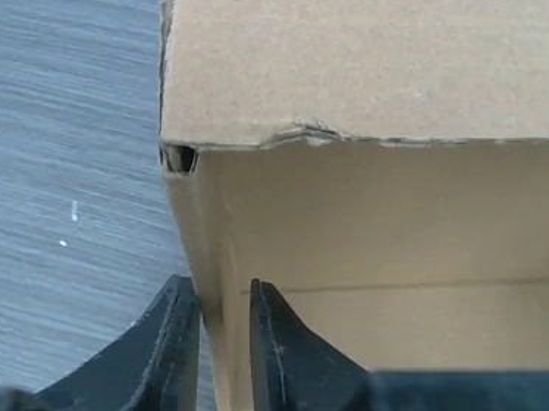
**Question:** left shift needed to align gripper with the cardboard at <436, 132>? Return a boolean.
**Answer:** False

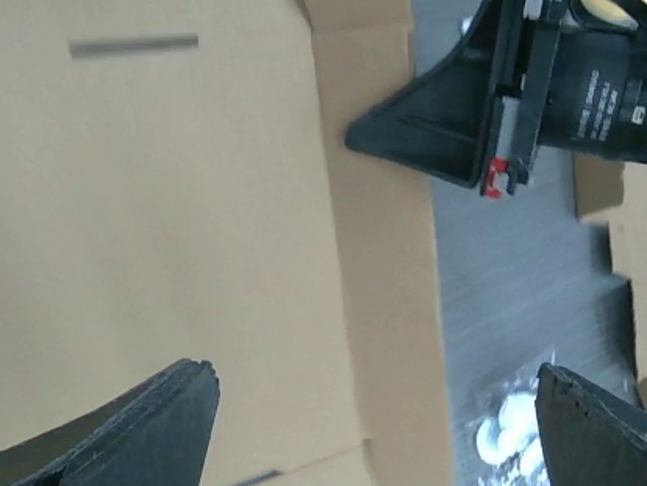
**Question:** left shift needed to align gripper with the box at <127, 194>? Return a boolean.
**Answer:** True

